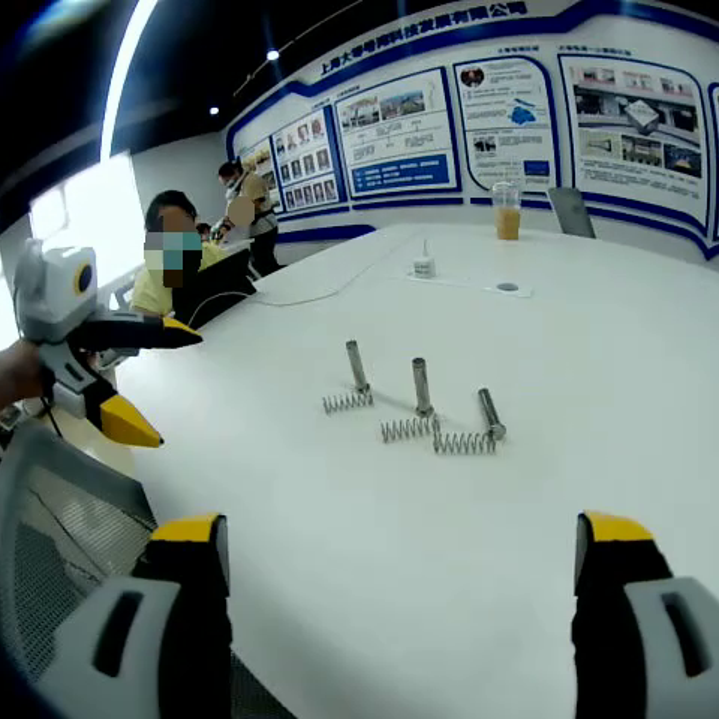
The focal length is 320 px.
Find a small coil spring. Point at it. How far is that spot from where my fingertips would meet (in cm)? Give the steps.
Where the fingertips would meet: pixel (413, 514), depth ~ 12.5 cm
Small coil spring: pixel (460, 442), depth ~ 25.5 cm
Ahead = object depth - fingertip depth = 25.5 - 12.5 = 13.0 cm
Right of the fingertips ~ 4.3 cm
Down from the fingertips ~ -0.2 cm
Distance = sqrt(ahead**2 + right**2 + down**2) = sqrt(13.0**2 + 4.3**2 + (-0.2)**2) = 13.7 cm
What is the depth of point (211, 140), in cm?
313.3
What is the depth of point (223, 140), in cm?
325.3
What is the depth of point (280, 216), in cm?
349.9
